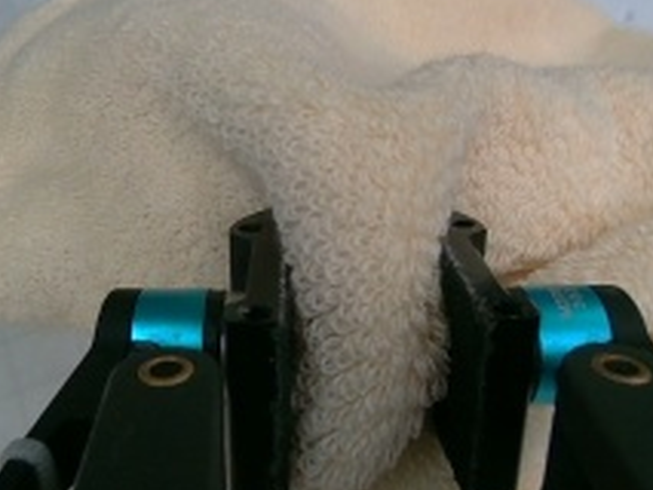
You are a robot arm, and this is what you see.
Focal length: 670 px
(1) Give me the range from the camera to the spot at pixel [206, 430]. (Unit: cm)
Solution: 6.0 centimetres
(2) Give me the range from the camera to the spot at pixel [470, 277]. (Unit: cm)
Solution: 9.1 centimetres
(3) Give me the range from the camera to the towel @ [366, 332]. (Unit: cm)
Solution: 9.5 centimetres
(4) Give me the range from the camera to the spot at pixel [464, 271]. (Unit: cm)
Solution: 9.2 centimetres
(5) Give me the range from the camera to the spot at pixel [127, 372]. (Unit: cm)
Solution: 6.8 centimetres
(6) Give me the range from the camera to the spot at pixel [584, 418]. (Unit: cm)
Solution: 6.6 centimetres
